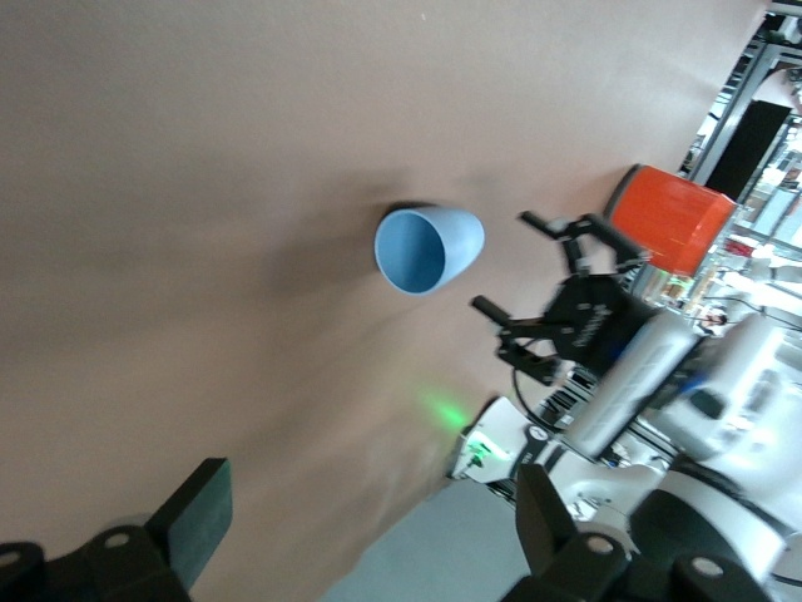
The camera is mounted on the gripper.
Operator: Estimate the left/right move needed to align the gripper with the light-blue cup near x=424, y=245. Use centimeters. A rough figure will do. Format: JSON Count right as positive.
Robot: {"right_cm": 3}
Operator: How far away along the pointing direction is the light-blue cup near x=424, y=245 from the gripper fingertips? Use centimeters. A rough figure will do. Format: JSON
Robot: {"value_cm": 35}
